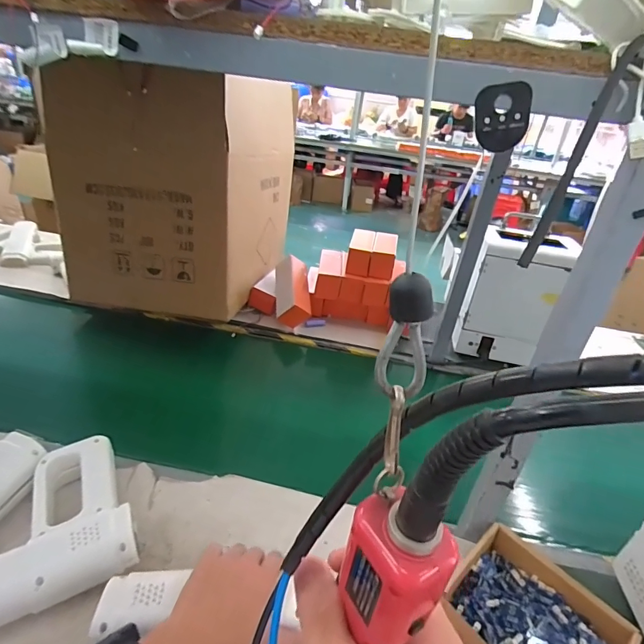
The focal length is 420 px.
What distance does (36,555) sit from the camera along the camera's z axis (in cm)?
43.9

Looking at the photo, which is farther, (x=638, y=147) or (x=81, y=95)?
(x=81, y=95)

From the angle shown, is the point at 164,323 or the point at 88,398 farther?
the point at 88,398

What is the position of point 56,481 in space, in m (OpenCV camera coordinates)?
(-0.351, 0.211, 0.555)

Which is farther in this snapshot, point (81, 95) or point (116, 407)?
point (116, 407)

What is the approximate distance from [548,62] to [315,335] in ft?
2.556

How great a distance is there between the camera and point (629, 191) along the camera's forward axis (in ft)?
1.122

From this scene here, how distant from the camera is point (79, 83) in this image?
771 mm

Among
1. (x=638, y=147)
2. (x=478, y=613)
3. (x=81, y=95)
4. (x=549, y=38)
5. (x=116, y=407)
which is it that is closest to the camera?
(x=638, y=147)

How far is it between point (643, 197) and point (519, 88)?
13.3 cm

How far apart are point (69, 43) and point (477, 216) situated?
66.9 centimetres

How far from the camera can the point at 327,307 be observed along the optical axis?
3.641ft

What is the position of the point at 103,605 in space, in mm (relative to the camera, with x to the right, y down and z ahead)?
(-213, 276, 409)

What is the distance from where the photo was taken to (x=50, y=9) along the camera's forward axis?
14.49 inches

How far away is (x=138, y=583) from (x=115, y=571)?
0.168 feet

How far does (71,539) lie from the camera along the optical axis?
0.456 metres

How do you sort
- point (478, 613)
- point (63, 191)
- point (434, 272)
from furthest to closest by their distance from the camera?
point (434, 272)
point (63, 191)
point (478, 613)

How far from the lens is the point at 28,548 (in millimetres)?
450

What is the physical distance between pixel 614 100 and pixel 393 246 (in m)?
0.737

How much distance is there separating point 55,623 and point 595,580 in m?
0.650

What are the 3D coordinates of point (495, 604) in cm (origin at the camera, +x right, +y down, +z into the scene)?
(19.7, 32.1, 47.7)

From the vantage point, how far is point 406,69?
351 millimetres

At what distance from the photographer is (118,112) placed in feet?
2.621
